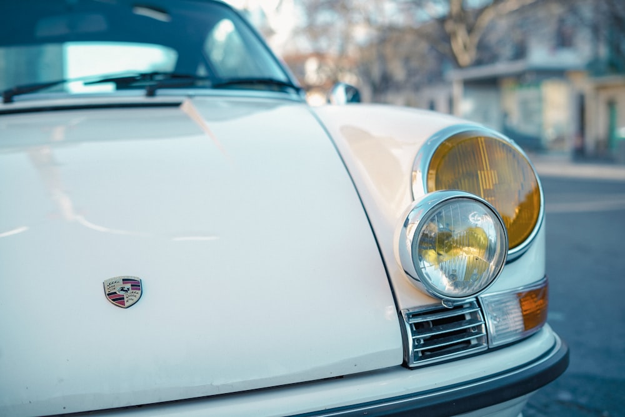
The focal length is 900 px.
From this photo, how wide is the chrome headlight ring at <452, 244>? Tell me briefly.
Probably around 0.16 m.
